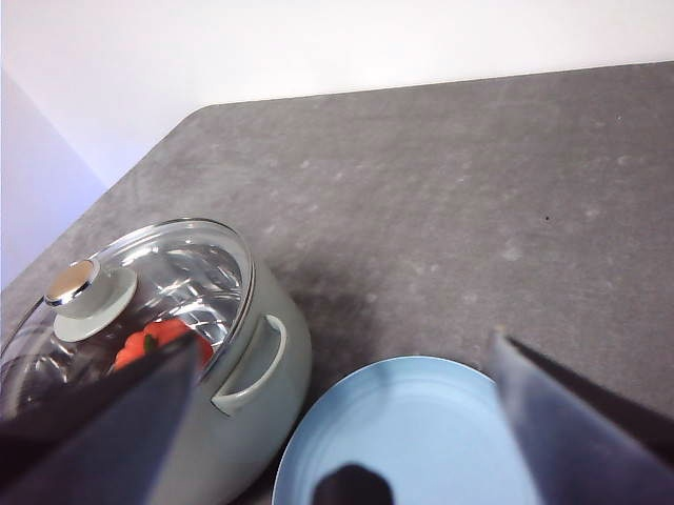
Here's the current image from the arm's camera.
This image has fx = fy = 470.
> Relative to the lid at pixel x=181, y=268, is a rightward gripper move in the camera view a move away from or toward it?
away from
> To get the lid at pixel x=181, y=268 out of the picture by the longest sideways route, do I slide it left or right?
right
